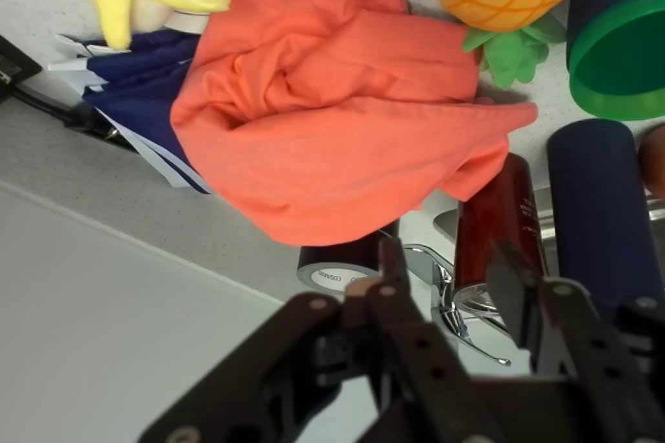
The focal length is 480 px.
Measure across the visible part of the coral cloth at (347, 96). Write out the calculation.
Physical size: about 19.9 cm
Opposite edges: (253, 221), (409, 15)
Size in pixels = sqrt((409 - 253)^2 + (221 - 15)^2) = 258 px
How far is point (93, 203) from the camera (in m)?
0.49
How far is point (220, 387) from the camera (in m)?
0.09
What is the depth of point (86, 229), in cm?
48.7
